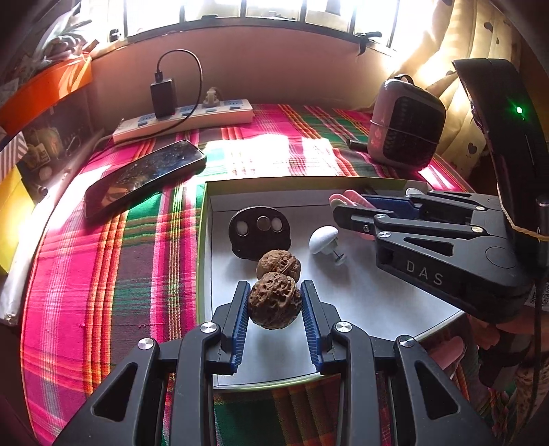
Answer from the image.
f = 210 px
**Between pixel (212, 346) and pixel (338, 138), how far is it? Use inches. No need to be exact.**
Estimated: 14 in.

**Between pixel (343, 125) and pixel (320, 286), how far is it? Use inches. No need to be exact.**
Estimated: 14 in.

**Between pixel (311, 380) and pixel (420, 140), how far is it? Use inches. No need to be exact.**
Estimated: 12 in.

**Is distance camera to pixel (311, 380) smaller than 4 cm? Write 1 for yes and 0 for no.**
0

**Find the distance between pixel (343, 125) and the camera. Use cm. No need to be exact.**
Roughly 37 cm from the viewpoint.

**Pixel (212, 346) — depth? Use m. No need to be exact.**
The depth is 0.07 m.

